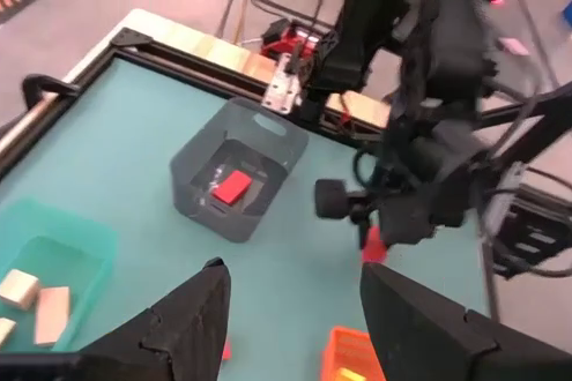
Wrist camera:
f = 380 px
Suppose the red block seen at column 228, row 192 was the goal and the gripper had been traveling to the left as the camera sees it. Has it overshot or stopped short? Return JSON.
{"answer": "stopped short"}
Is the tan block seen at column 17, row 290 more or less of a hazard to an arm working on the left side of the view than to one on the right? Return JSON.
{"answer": "more"}
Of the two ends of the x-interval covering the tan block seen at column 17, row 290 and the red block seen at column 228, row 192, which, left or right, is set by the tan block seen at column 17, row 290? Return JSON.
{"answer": "left"}
